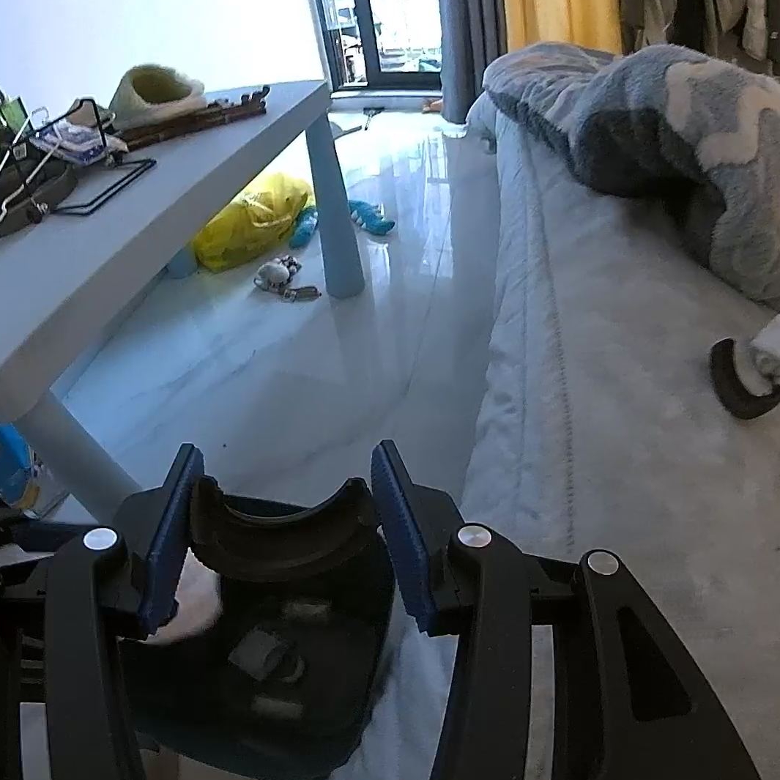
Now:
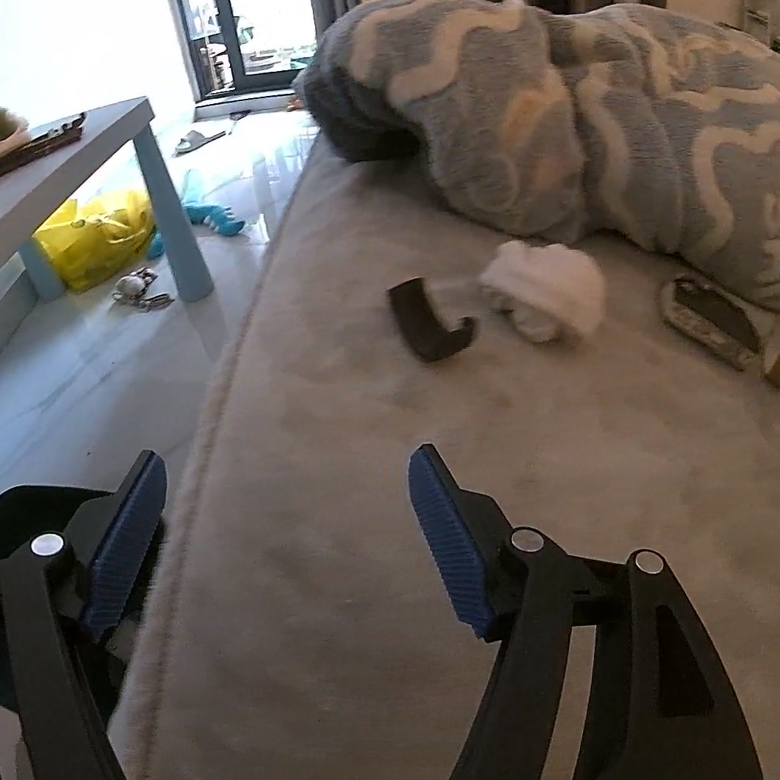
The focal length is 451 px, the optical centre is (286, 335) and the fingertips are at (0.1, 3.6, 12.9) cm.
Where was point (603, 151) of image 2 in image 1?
out of view
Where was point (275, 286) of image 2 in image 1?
[574, 320]
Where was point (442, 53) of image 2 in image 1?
[746, 127]
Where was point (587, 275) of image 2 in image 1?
out of view
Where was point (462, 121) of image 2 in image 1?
[758, 196]
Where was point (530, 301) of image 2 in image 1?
out of view
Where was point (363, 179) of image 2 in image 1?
[626, 218]
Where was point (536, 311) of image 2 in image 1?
out of view
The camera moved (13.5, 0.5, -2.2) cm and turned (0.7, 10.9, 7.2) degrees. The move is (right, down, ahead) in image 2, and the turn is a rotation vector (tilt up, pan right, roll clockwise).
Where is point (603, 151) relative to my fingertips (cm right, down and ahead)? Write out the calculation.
In image 1: out of view, so can't triangulate
Depth ≈ 21.1 cm
Right of the camera ≈ 19.7 cm
Down from the camera ≈ -11.4 cm
From the fingertips = (right, down, depth) − fingertips = (19.7, -11.4, 21.1) − (0.1, 3.6, 12.9) = (19.6, -15.0, 8.2) cm
Between the fingers? no
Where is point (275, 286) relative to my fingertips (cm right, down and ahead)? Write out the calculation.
In image 1: (574, 320)
Lens distortion: too large to triangulate
Depth ≈ 27.5 cm
Right of the camera = (x − centre x) × depth ÷ focal length = (275 − 286) × 27.5 ÷ 451 = -0.7 cm
Down from the camera = (y − centre y) × depth ÷ focal length = (286 − 335) × 27.5 ÷ 451 = -3.0 cm
From the fingertips = (right, down, depth) − fingertips = (-0.7, -3.0, 27.5) − (0.1, 3.6, 12.9) = (-0.8, -6.6, 14.6) cm
Between the fingers? no
